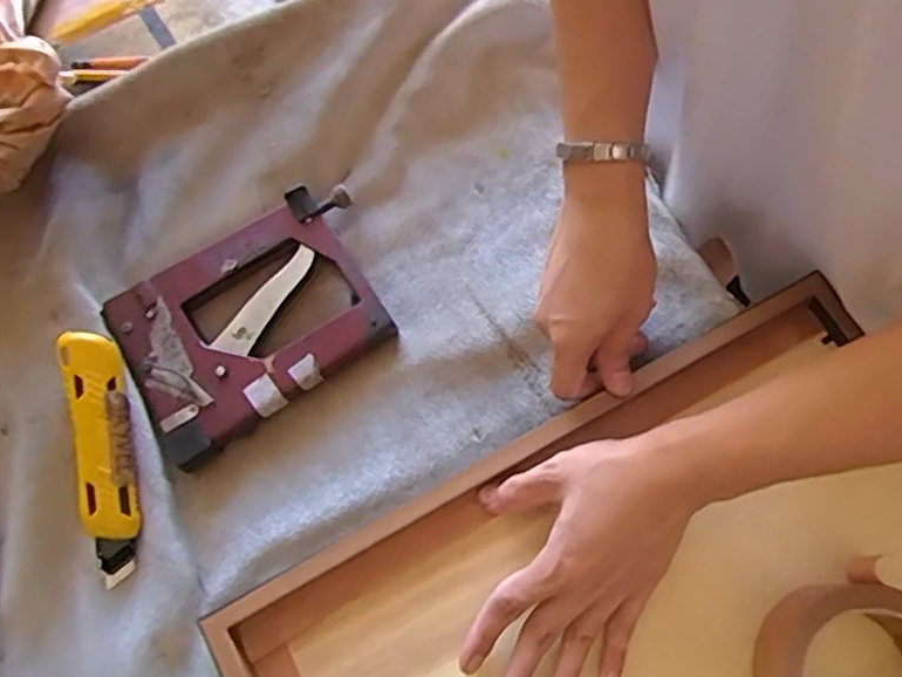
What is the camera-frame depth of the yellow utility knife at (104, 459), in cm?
45.7
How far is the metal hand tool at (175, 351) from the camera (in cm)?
50.0
